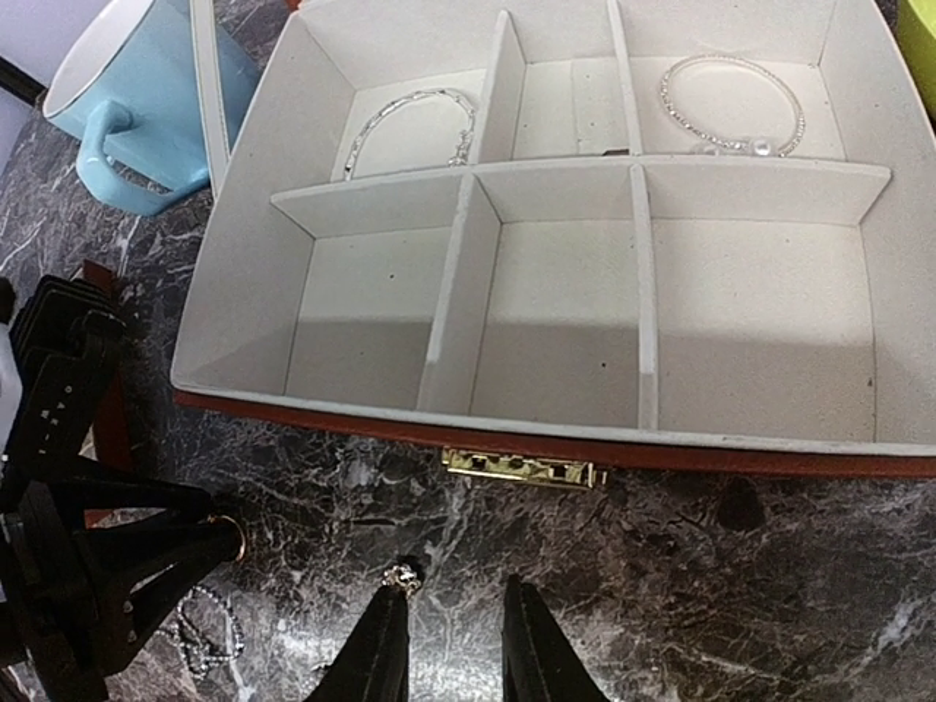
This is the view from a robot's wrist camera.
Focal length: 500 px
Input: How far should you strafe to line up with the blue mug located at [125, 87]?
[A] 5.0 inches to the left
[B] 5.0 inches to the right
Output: [A]
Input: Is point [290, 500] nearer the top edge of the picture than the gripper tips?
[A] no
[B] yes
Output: [B]
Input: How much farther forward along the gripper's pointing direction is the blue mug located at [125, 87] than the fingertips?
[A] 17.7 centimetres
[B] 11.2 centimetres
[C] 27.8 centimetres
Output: [B]
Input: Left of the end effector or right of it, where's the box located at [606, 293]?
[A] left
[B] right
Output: [B]
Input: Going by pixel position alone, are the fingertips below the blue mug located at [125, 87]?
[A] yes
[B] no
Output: [A]
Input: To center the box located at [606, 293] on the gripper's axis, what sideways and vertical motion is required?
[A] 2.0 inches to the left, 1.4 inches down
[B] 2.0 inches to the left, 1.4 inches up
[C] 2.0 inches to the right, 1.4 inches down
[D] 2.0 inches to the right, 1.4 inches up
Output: [D]
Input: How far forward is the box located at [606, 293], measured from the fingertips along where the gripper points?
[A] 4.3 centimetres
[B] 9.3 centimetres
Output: [B]
